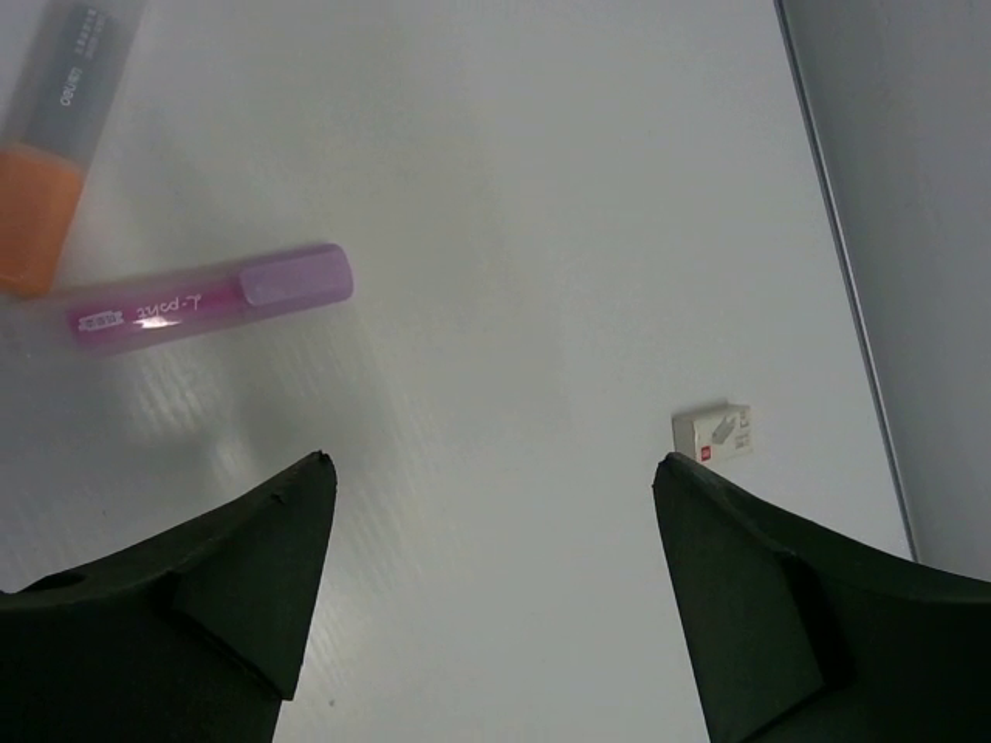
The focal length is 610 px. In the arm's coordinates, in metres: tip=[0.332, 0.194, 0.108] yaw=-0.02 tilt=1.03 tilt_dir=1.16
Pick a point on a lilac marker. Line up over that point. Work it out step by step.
Lilac marker: pixel (129, 316)
Going straight down, the gripper lands at: (337, 446)
Error right in the image ~ -0.076 m
Error up in the image ~ 0.047 m
Image right, in the arm's axes = (cos(yaw), sin(yaw)) = (cos(-0.02), sin(-0.02)) = (1.000, -0.020)
Image up, in the arm's axes = (-sin(yaw), cos(yaw)) = (0.020, 1.000)
Move = error right * image right + error up * image up = -0.076 * (1.000, -0.020) + 0.047 * (0.020, 1.000) = (-0.075, 0.049) m
Target = tip + move = (0.332, 0.194) + (-0.075, 0.049) = (0.257, 0.243) m
Distance to move = sqrt((-0.075)**2 + 0.049**2) = 0.090 m
Already lined up (within 0.02 m)? 0.090 >= 0.02, so no
